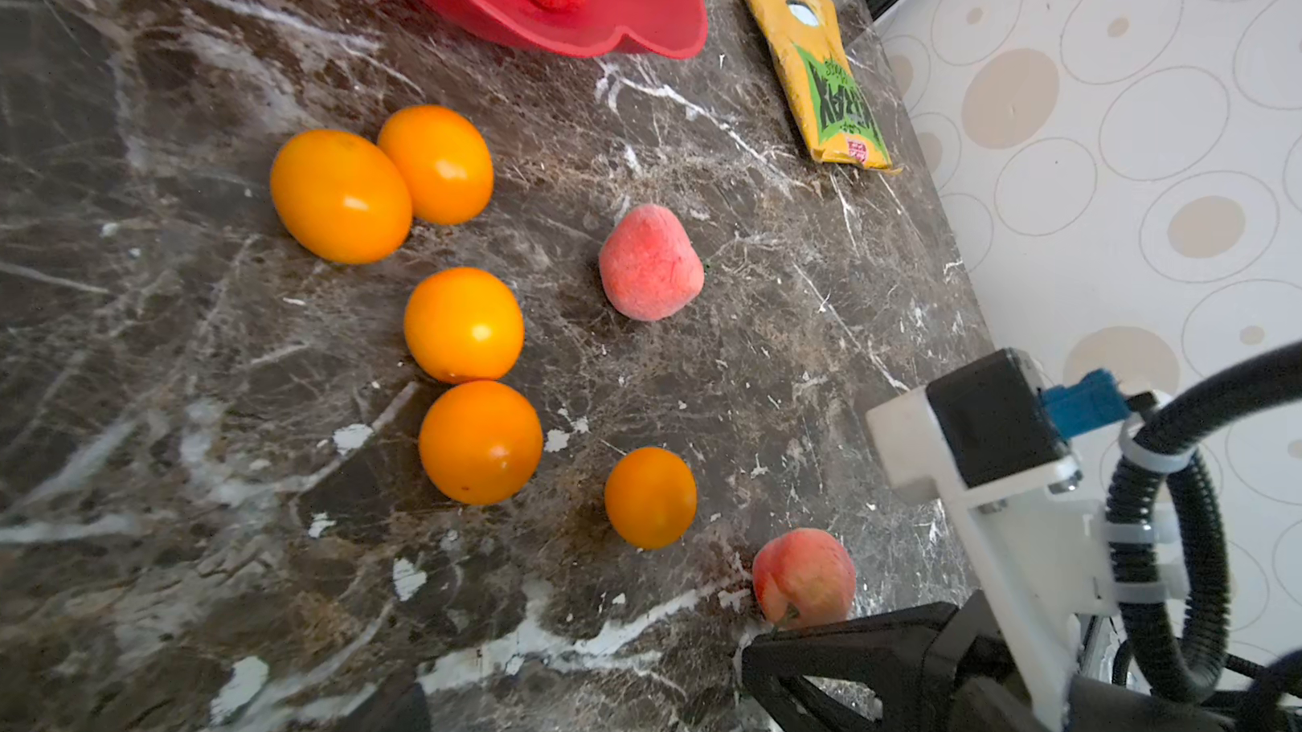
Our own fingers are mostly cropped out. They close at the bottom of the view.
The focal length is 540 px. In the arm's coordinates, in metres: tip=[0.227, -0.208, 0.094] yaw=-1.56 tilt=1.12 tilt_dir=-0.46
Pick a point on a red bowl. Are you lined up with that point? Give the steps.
Red bowl: pixel (644, 10)
Where the gripper would land if lowered vertically: (480, 702)
Gap right in the image ≈ 0.016 m
Gap up in the image ≈ 0.272 m
Image right, in the arm's axes = (cos(yaw), sin(yaw)) = (cos(-1.56), sin(-1.56)) = (0.011, -1.000)
Image up, in the arm's axes = (-sin(yaw), cos(yaw)) = (1.000, 0.011)
Move = gap right * image right + gap up * image up = 0.016 * (0.011, -1.000) + 0.272 * (1.000, 0.011) = (0.272, -0.013) m
Goal = tip + move = (0.227, -0.208) + (0.272, -0.013) = (0.499, -0.221) m
Length of the move = sqrt(0.272^2 + (-0.013)^2) = 0.272 m
Lined up (within 0.02 m)? 0.272 >= 0.02, so no
